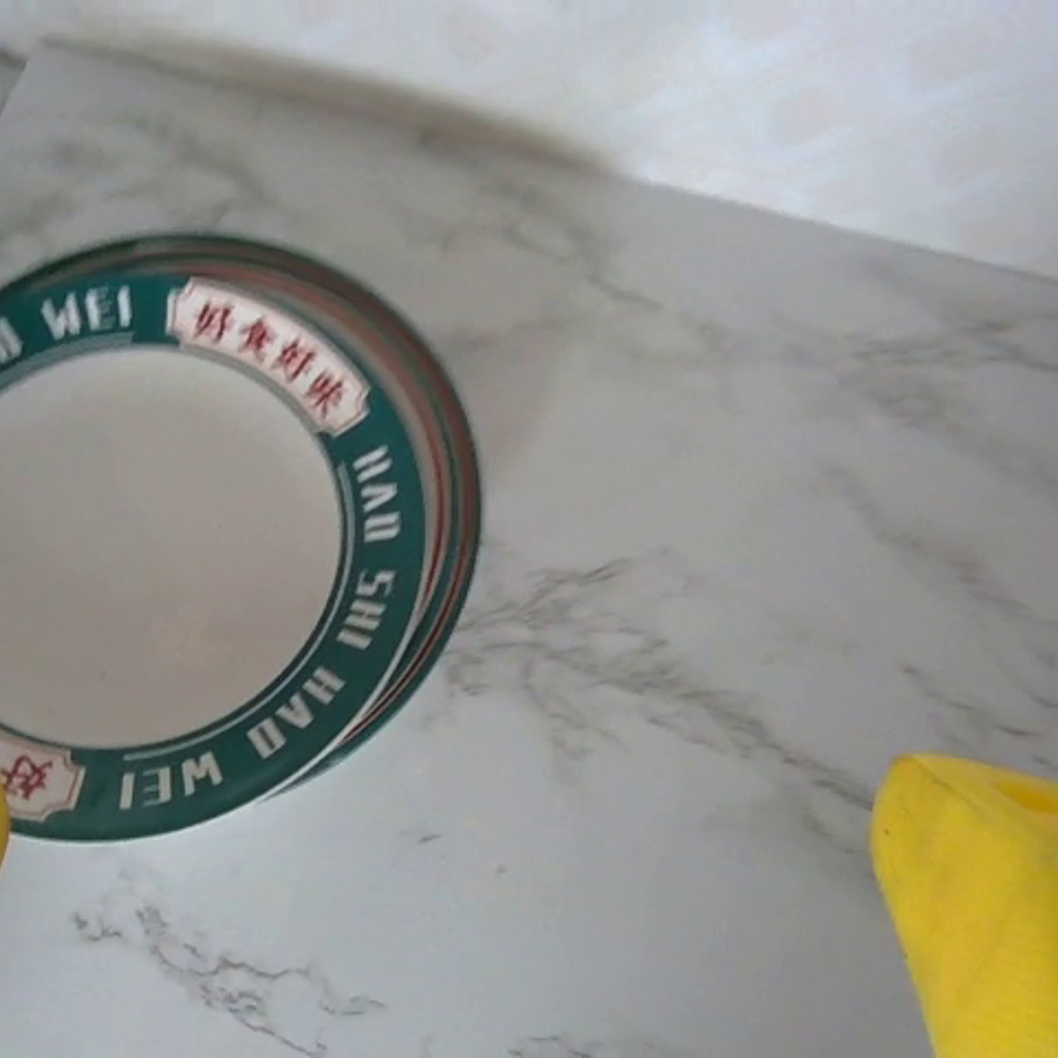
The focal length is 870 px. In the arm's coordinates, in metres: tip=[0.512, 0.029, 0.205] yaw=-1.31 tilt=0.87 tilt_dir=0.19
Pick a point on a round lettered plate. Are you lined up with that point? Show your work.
Round lettered plate: at (115, 545)
Spot straight below the gripper: (387, 821)
Gap right in the picture ≈ -0.090 m
Gap up in the picture ≈ 0.082 m
Picture right, in the arm's axes = (cos(yaw), sin(yaw)) = (cos(-1.31), sin(-1.31)) = (0.258, -0.966)
Picture up, in the arm's axes = (-sin(yaw), cos(yaw)) = (0.966, 0.258)
Move = gap right × picture right + gap up × picture up = -0.090 × (0.258, -0.966) + 0.082 × (0.966, 0.258) = (0.056, 0.108) m
New position = tip + move = (0.512, 0.029) + (0.056, 0.108) = (0.568, 0.137) m
Length of the move = √(0.056² + 0.108²) = 0.122 m
Lined up (within 0.02 m)? 0.122 ≥ 0.02, so no
